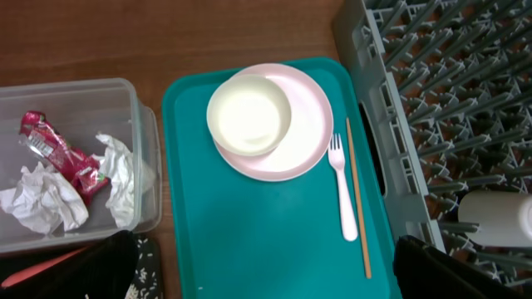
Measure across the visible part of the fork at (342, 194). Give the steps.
Real size ≈ 15.7 cm
Edges: (332, 137), (352, 241)
Size in the image = √((352 − 332)² + (241 − 137)²) = 106 px
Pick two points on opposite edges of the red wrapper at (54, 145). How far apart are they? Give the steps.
Real size ≈ 12.8 cm
Edges: (24, 115), (97, 189)
Size in the image = √((97 − 24)² + (189 − 115)²) = 104 px
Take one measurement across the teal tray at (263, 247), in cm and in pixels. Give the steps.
Real size ≈ 30.2 cm
Edges: (171, 199), (375, 175)
Size in the image = √((375 − 171)² + (199 − 175)²) = 205 px
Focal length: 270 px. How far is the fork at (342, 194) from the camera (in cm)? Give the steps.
Distance = focal length × real size / size in the image = 270 × 15.7 / 106 = 40.0 cm
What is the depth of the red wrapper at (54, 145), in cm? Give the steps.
Distance = focal length × real size / size in the image = 270 × 12.8 / 104 = 33.2 cm
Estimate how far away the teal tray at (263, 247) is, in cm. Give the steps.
Distance = focal length × real size / size in the image = 270 × 30.2 / 205 = 39.8 cm
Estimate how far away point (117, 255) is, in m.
0.083
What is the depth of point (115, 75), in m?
0.435
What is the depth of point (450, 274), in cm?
6.8
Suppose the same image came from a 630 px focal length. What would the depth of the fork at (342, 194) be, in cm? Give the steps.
Distance = focal length × real size / size in the image = 630 × 15.7 / 106 = 93.3 cm
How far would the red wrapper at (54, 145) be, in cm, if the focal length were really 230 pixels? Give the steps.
Distance = focal length × real size / size in the image = 230 × 12.8 / 104 = 28.3 cm
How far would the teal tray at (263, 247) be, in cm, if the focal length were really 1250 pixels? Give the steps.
Distance = focal length × real size / size in the image = 1250 × 30.2 / 205 = 184.1 cm
